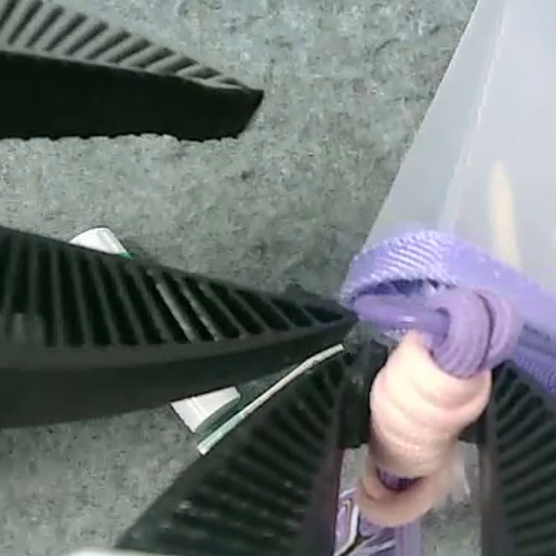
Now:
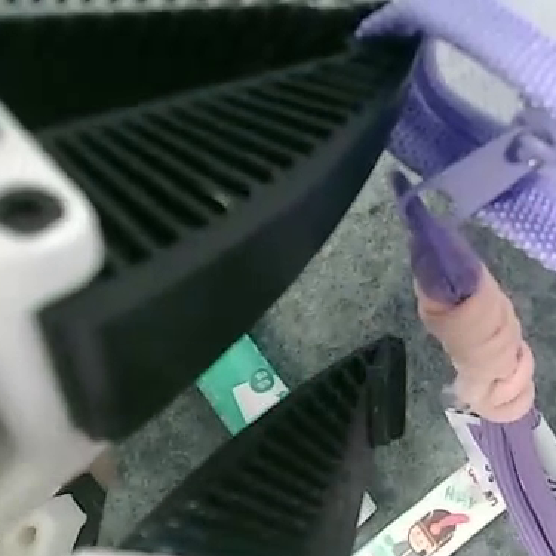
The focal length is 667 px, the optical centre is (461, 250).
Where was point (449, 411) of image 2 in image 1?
hidden
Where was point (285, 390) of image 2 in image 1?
hidden
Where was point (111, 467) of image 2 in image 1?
hidden
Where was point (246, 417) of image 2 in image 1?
hidden
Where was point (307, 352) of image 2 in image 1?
hidden
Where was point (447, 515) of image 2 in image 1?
hidden
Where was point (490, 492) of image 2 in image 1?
hidden
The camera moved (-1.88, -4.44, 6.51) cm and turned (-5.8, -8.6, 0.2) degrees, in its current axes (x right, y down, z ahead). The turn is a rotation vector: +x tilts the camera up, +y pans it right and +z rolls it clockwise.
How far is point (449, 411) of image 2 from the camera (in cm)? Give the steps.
Match in image 1: hidden, so can't triangulate
Estimated depth ~ 19.7 cm
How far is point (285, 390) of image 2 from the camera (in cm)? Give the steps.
Match in image 1: hidden, so can't triangulate
Estimated depth ~ 19.3 cm
